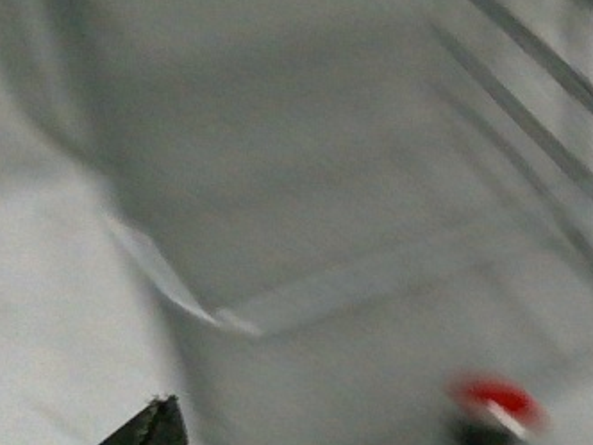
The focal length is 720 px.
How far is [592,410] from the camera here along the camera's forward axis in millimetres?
385

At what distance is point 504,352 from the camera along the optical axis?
42.1cm

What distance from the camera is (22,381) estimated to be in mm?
448

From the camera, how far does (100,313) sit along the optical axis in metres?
0.480

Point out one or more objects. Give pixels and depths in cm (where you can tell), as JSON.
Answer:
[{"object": "button", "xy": [499, 399], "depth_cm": 29.2}, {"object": "rack", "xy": [561, 68]}]

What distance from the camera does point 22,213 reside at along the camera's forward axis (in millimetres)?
559

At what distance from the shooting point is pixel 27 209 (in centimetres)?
56.2

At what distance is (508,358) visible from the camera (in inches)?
16.48
